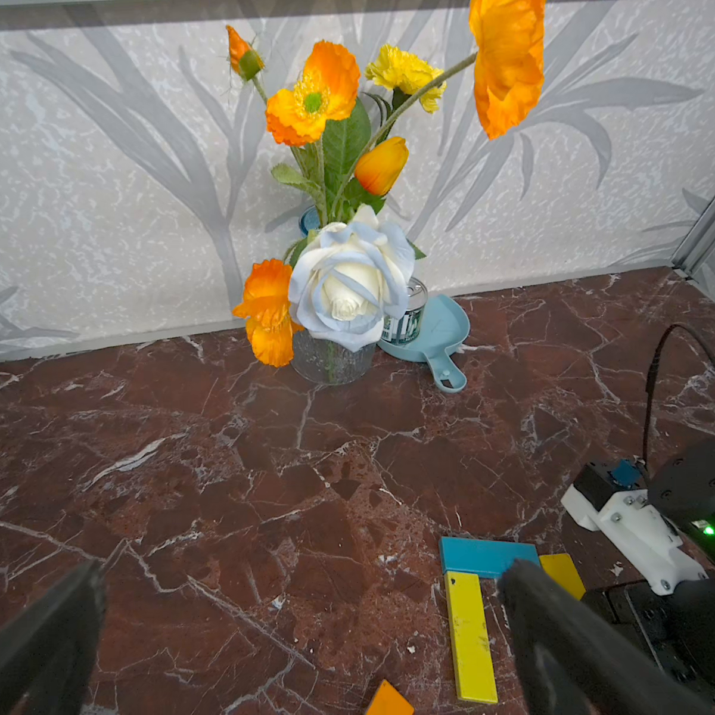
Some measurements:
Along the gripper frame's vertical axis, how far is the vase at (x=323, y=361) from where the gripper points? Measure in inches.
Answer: Down by 6.1 inches
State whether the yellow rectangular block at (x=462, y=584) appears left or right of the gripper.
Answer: Right
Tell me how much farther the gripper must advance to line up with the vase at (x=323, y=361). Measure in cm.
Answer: 40.2 centimeters
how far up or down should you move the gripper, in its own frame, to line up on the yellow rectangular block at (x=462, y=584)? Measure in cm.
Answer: Down by 25.7 centimeters
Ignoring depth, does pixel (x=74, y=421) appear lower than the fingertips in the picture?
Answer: No
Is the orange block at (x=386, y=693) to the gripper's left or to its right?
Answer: Right
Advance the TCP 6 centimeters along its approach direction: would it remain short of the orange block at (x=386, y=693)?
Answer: Yes
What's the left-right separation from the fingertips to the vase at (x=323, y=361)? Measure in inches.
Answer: Right by 1.1 inches
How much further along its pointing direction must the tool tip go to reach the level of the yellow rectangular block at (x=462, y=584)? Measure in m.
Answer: 0.178 meters
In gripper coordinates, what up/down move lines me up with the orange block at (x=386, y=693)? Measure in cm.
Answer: Down by 28.4 centimeters
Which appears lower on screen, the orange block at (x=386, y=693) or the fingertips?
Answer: The orange block at (x=386, y=693)
